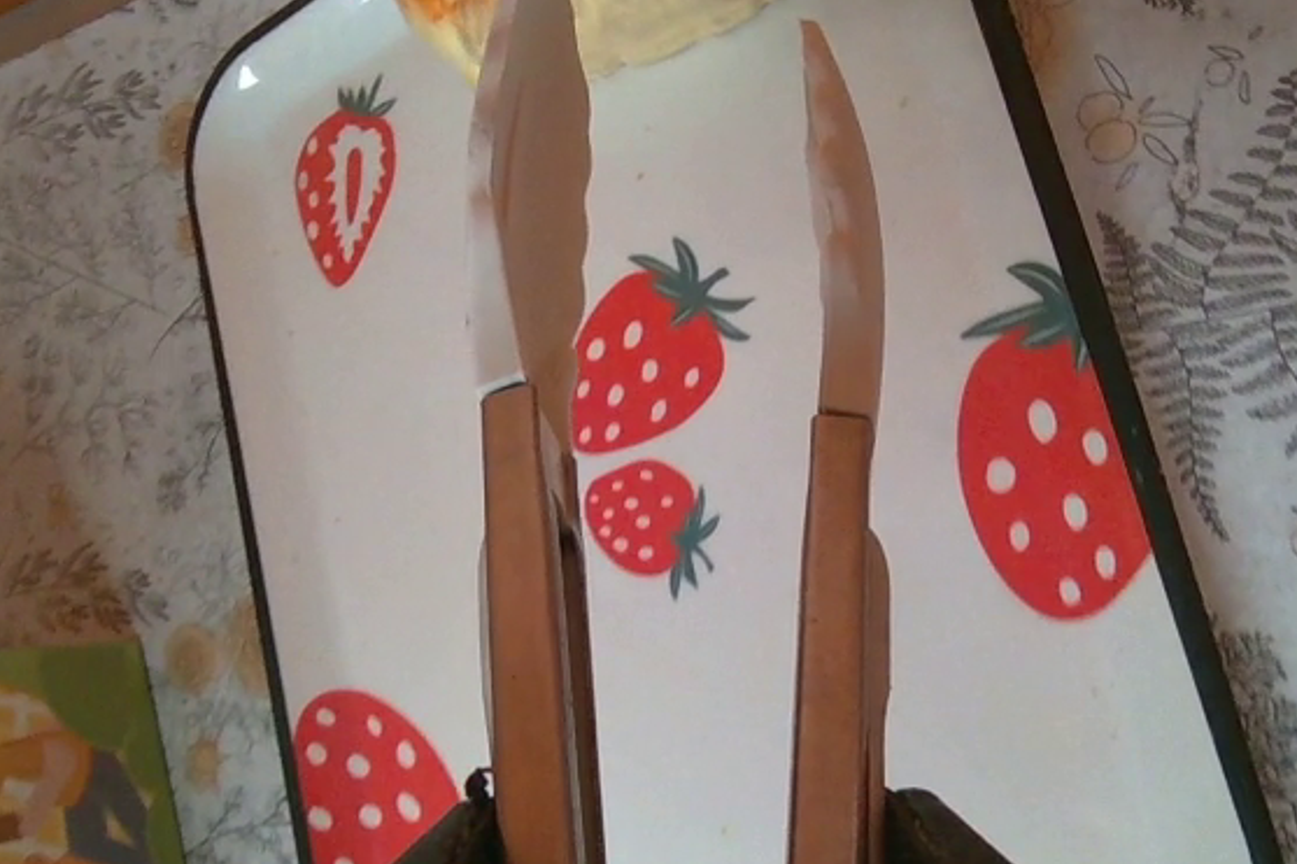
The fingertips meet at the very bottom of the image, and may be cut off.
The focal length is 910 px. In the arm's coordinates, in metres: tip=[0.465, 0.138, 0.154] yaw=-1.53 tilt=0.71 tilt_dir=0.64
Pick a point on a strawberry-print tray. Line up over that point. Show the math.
Strawberry-print tray: pixel (1060, 695)
Where the gripper would land: (693, 838)
Offset right in the picture ≈ 0.028 m
Offset up in the picture ≈ 0.005 m
Picture right, in the arm's axes = (cos(yaw), sin(yaw)) = (cos(-1.53), sin(-1.53)) = (0.041, -0.999)
Picture up, in the arm's axes = (-sin(yaw), cos(yaw)) = (0.999, 0.041)
Move = offset right · picture right + offset up · picture up = 0.028 · (0.041, -0.999) + 0.005 · (0.999, 0.041) = (0.006, -0.028) m
New position = tip + move = (0.465, 0.138) + (0.006, -0.028) = (0.471, 0.110) m
Length of the move = √(0.006² + (-0.028)²) = 0.029 m
Lined up already (within 0.02 m)? 0.029 ≥ 0.02, so no
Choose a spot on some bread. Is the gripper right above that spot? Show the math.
Bread: pixel (641, 15)
Where the gripper would land: (693, 838)
Offset right in the picture ≈ -0.061 m
Offset up in the picture ≈ 0.180 m
Picture right, in the arm's axes = (cos(yaw), sin(yaw)) = (cos(-1.53), sin(-1.53)) = (0.041, -0.999)
Picture up, in the arm's axes = (-sin(yaw), cos(yaw)) = (0.999, 0.041)
Move = offset right · picture right + offset up · picture up = -0.061 · (0.041, -0.999) + 0.180 · (0.999, 0.041) = (0.177, 0.068) m
New position = tip + move = (0.465, 0.138) + (0.177, 0.068) = (0.642, 0.206) m
Length of the move = √(0.177² + 0.068²) = 0.190 m
Lined up (within 0.02 m)? 0.190 ≥ 0.02, so no
